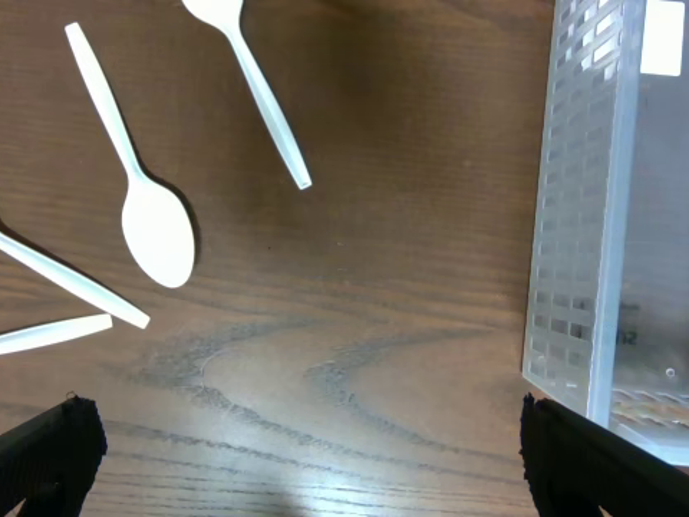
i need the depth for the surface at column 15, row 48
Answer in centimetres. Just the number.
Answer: 26.1
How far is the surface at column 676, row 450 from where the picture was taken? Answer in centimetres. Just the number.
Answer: 21.4
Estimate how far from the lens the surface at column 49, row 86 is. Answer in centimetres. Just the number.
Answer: 26.3
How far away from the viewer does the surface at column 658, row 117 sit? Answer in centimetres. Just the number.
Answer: 29.8
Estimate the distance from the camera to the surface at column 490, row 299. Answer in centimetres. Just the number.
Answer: 29.0
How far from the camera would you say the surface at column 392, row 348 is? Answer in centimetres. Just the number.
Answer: 28.3
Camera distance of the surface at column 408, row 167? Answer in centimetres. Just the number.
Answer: 28.5
